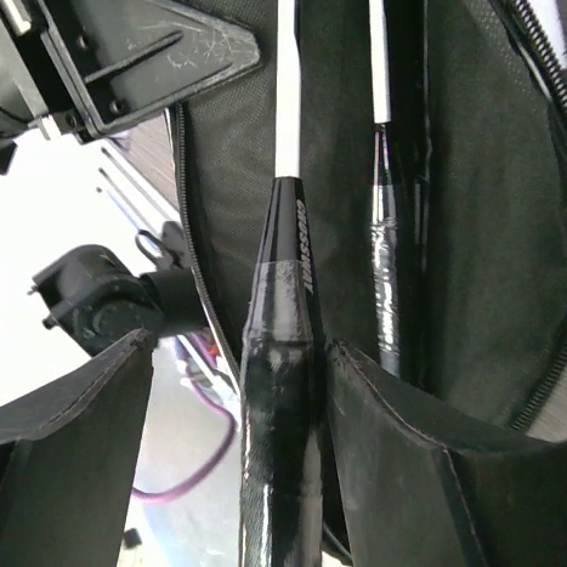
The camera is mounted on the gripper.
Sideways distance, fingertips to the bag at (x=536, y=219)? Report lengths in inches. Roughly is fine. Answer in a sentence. For the fingers to line up with the bag at (x=536, y=219), the hand should shift 5 inches right.
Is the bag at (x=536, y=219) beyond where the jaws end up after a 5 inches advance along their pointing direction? nope
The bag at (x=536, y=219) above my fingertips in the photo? Yep.
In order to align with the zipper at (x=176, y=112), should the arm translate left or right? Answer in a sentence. To line up with the zipper at (x=176, y=112), the gripper must shift left.
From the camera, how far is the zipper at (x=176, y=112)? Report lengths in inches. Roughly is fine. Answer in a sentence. Seen from the camera, the zipper at (x=176, y=112) lies at a depth of 8 inches.
